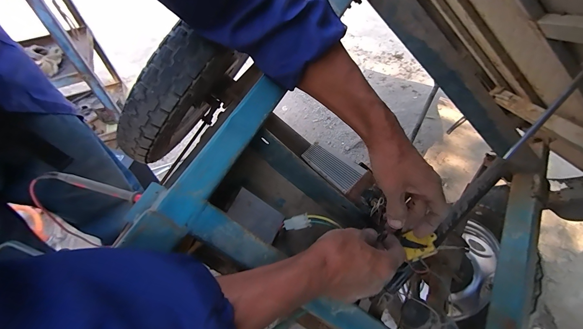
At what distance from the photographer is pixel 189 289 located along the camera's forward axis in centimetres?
20.9

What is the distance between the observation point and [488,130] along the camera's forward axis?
0.68 meters

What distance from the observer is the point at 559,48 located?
51.9 centimetres

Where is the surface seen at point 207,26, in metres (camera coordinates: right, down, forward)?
(-0.094, -0.154, 0.303)

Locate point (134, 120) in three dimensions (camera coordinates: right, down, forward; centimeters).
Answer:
(-23.2, -6.5, 40.0)

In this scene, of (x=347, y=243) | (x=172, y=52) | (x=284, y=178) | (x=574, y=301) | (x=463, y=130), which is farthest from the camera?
(x=463, y=130)

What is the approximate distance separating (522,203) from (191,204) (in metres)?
0.80

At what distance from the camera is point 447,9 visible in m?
0.88

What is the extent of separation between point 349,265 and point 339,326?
0.390 ft

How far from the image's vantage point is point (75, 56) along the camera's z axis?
3.265 feet

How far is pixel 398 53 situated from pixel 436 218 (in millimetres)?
1667

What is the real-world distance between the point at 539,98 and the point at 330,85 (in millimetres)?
882

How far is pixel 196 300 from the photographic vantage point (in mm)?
206

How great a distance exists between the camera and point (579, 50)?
0.48 metres

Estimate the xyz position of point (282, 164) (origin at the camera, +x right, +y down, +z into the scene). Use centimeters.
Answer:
(-1.4, 0.0, 43.1)

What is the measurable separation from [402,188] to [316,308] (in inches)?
7.21

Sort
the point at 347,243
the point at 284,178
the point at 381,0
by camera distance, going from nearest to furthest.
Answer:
1. the point at 347,243
2. the point at 284,178
3. the point at 381,0

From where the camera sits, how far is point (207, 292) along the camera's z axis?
21.3 cm

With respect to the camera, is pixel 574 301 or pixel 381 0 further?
pixel 574 301

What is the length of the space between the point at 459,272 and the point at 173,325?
795mm

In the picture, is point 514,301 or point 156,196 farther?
point 514,301

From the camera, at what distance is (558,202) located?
0.79 meters

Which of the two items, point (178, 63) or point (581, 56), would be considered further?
point (581, 56)
